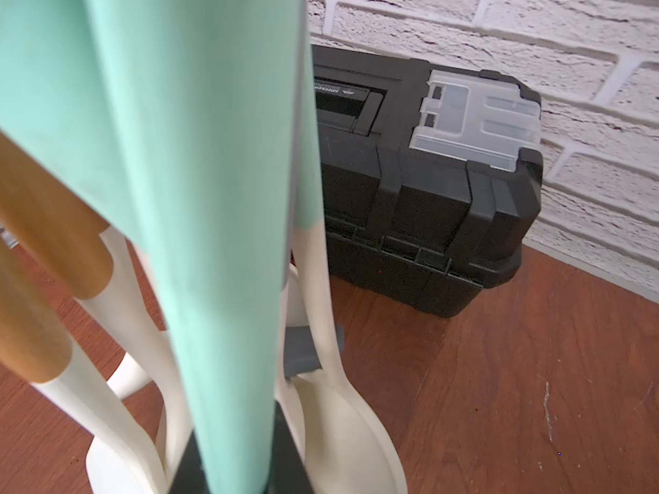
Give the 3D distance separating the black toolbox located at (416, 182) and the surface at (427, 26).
193mm
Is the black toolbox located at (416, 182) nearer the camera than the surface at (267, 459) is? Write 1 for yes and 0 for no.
0
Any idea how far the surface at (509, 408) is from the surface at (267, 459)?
396mm
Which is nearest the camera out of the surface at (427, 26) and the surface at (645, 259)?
the surface at (427, 26)
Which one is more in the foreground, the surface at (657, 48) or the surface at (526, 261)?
the surface at (657, 48)
